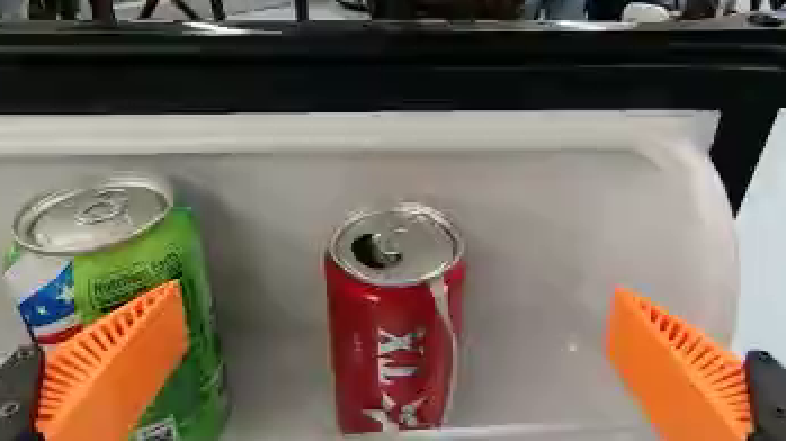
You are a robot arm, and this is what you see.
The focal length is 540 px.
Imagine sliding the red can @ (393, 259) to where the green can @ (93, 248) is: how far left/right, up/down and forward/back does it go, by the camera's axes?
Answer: 96 mm left; 9 mm up; 32 mm back
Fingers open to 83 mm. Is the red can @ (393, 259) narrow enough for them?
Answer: Yes
